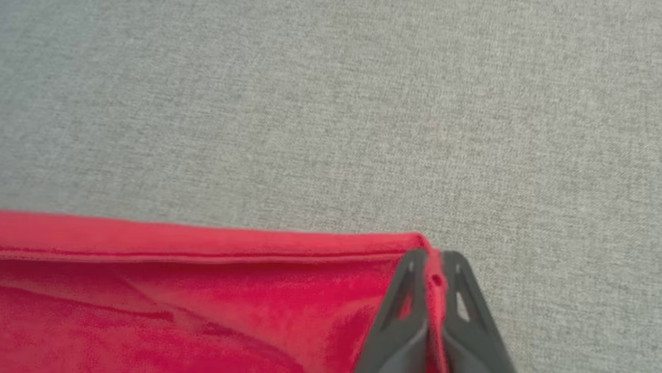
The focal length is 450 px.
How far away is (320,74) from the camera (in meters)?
0.208

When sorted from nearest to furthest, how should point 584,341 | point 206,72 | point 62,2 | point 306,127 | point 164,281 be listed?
point 584,341 → point 164,281 → point 306,127 → point 206,72 → point 62,2

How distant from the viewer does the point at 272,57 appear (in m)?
0.218

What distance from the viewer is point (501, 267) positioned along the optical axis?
14.9 centimetres

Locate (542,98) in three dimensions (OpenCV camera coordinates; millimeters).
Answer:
(91, -39, 182)

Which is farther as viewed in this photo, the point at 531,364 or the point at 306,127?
the point at 306,127

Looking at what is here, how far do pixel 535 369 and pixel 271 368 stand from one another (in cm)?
8.7

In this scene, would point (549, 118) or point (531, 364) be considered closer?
point (531, 364)

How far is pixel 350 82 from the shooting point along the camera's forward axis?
0.665ft

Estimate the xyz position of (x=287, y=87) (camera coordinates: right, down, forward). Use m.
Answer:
(-0.018, -0.043, 0.207)

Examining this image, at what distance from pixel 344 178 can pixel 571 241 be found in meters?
0.090

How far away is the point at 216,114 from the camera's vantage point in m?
0.205

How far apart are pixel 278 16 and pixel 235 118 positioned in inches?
2.52

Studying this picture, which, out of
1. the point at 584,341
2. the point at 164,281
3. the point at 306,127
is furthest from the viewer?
the point at 306,127

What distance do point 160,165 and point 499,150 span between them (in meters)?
0.138

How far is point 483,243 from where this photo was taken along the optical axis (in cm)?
15.5

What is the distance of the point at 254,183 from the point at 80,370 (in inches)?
3.42

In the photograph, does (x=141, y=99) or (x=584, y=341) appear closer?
(x=584, y=341)

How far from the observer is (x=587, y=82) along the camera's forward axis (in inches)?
7.18

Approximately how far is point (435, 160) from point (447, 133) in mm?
14

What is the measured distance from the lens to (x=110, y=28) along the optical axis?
0.248 metres

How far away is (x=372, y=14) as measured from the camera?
225 mm

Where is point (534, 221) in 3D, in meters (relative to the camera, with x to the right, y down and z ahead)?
(0.076, 0.013, 0.155)
